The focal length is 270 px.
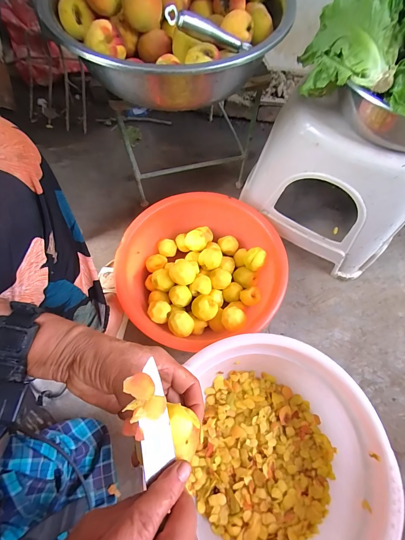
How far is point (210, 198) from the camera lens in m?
0.63

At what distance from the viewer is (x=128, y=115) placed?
0.88 metres

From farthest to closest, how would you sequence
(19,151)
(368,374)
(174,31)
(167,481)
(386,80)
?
1. (368,374)
2. (174,31)
3. (386,80)
4. (19,151)
5. (167,481)

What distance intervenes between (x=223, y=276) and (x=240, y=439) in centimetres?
32.2

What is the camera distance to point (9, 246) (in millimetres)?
279

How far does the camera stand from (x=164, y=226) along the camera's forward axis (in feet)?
2.17

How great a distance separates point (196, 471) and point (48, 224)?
0.49 meters

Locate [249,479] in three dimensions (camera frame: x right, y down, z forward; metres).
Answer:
(0.084, 0.372, 0.479)

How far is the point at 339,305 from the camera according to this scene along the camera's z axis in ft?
2.14

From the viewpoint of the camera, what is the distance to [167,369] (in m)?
0.27

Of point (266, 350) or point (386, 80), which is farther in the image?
point (266, 350)

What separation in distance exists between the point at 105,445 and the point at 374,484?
0.45 meters

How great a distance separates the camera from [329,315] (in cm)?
64.0

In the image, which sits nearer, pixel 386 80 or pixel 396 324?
pixel 386 80

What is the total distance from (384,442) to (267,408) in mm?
195

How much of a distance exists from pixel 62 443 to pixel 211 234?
1.673 ft

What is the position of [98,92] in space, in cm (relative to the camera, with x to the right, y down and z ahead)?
(-35.1, -59.7, 90.8)

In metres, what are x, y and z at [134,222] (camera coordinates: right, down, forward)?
(-0.152, -0.105, 0.600)

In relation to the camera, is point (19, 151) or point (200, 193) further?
point (200, 193)

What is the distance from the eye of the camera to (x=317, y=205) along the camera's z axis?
77.7 centimetres

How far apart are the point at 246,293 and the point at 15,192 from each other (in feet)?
1.49

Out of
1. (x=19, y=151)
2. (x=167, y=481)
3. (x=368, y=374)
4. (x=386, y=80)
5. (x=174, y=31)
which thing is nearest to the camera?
(x=167, y=481)

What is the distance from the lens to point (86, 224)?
73.6 centimetres
